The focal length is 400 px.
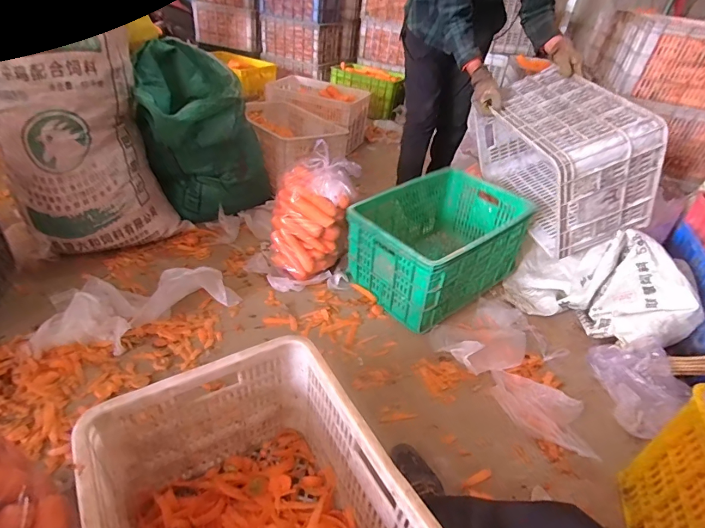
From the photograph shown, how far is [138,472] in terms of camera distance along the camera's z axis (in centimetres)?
63.5

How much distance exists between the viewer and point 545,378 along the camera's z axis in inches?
41.11

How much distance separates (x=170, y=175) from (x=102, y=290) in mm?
487

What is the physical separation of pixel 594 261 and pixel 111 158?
139.2 centimetres

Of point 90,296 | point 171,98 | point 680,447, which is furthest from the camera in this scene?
point 171,98

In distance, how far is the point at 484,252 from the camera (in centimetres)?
114.3

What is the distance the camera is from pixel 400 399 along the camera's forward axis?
0.96m

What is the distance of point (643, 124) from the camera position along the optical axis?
95.0 centimetres

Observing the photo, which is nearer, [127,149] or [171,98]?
[127,149]

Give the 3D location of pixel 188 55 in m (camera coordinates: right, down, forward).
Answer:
(-0.530, -0.677, 1.304)

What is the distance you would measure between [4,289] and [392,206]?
3.589 ft

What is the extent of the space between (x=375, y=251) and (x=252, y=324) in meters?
0.39

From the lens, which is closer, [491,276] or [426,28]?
[491,276]

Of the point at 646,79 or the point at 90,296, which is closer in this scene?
the point at 90,296

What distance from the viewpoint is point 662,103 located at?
1.51m

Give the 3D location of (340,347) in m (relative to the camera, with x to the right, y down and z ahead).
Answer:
(-0.032, 0.217, 1.046)

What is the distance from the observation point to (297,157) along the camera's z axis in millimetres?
1588

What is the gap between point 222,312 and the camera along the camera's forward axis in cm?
109.6

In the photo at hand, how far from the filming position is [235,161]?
138.3 centimetres

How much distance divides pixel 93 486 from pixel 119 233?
0.87 metres

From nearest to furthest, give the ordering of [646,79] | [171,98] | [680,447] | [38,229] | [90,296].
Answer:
[680,447]
[90,296]
[38,229]
[171,98]
[646,79]

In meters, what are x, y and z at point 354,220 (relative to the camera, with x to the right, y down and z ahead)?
(0.005, -0.124, 1.143)

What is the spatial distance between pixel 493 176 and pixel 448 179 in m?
0.19
